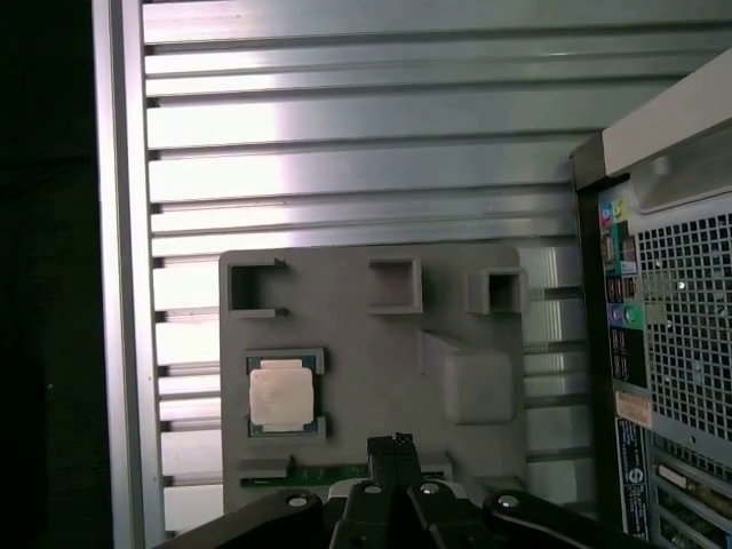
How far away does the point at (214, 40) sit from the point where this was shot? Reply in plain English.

Close to 13.3 in.

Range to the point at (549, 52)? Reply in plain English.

13.5 in from the camera.

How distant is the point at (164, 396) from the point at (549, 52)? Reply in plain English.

Straight line: 15.2 in.

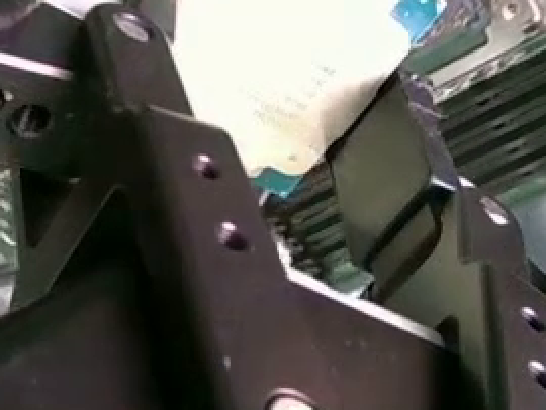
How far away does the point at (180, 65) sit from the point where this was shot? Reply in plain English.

Close to 5.5 in.

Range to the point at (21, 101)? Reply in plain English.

3.9 in from the camera.

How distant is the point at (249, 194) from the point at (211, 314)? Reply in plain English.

Straight line: 0.8 in.

